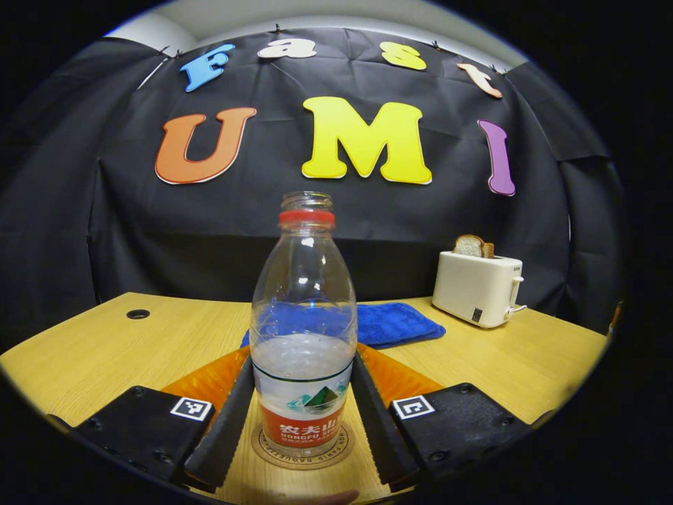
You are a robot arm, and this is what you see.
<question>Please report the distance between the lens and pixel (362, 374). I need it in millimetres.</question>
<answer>99 millimetres</answer>
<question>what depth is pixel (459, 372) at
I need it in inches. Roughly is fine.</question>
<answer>9 inches</answer>
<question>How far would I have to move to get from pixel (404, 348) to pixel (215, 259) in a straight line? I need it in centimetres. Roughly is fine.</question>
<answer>45 centimetres</answer>
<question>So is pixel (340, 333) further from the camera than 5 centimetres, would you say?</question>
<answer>yes</answer>
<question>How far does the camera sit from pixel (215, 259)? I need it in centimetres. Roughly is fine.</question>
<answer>47 centimetres</answer>
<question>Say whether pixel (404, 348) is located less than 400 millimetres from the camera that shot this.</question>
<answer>yes</answer>
